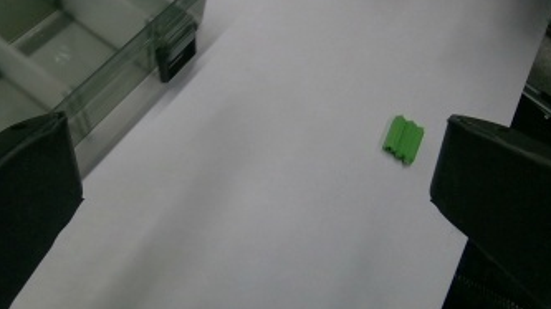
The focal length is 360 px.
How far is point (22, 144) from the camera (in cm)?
6.9
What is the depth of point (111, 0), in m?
0.161
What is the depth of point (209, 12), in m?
0.218
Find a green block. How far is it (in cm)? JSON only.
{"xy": [401, 139], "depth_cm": 20.6}
